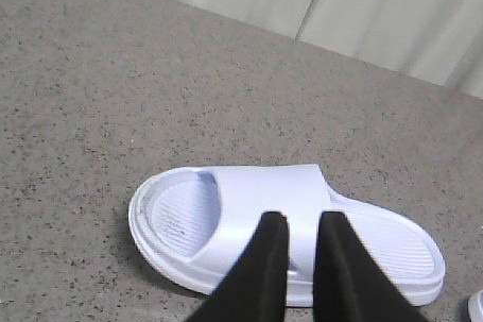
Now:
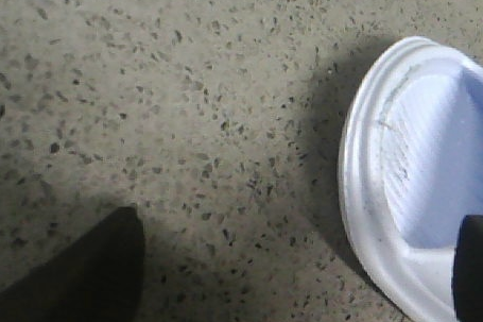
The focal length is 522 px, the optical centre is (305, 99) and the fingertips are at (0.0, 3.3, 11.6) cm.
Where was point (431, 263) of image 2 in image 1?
[201, 256]
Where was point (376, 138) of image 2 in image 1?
[143, 219]
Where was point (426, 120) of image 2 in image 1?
[187, 205]
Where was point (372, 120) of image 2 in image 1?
[137, 214]
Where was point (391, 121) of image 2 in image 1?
[155, 211]
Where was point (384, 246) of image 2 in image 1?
[176, 263]
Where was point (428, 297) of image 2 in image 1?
[210, 274]
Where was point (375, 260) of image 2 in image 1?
[175, 272]
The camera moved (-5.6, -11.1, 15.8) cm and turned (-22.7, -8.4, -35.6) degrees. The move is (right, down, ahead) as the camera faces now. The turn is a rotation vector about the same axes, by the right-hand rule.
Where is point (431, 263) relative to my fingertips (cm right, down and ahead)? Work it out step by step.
In image 1: (201, 256)
Lens distortion: small
With the camera's turn undone = (201, 256) rotated by (22.7, 8.4, 35.6) degrees = (269, -7)
Parallax in y = -7 − 263 = -270 px
Pixels from centre = -7 − 99 = -106 px
Depth = (focal length × move down − pixels from centre × move ahead) ÷ parallax = (522 × (-11.1) − (-106) × 15.8) ÷ (-270) = (-5794.2 − (-1674.8)) ÷ (-270) = -4119.4 ÷ (-270) = 15.3 cm
Right of the camera = (x − centre x) × depth ÷ focal length = (431 − 305) × 15.3 ÷ 522 = 3.7 cm
Down from the camera = (y − centre y) × depth ÷ focal length = (263 − 99) × 15.3 ÷ 522 = 4.8 cm
Offset = (right, down, depth) − fingertips = (3.7, 4.8, 15.3) − (0.0, 3.3, 11.6) = (3.7, 1.5, 3.7) cm
Between the fingers? no
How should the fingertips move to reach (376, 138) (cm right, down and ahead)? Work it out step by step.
In image 1: (143, 219)
Lens distortion: small
With the camera's turn undone = (143, 219) rotated by (22.7, 8.4, 35.6) degrees = (242, -71)
Parallax in y = -71 − 138 = -209 px
Pixels from centre = -71 − 99 = -170 px
Depth = (focal length × move down − pixels from centre × move ahead) ÷ parallax = (522 × (-11.1) − (-170) × 15.8) ÷ (-209) = (-5794.2 − (-2686)) ÷ (-209) = -3108.2 ÷ (-209) = 14.9 cm
Right of the camera = (x − centre x) × depth ÷ focal length = (376 − 305) × 14.9 ÷ 522 = 2.0 cm
Down from the camera = (y − centre y) × depth ÷ focal length = (138 − 99) × 14.9 ÷ 522 = 1.1 cm
Offset = (right, down, depth) − fingertips = (2.0, 1.1, 14.9) − (0.0, 3.3, 11.6) = (2.0, -2.2, 3.3) cm
Between the fingers? no
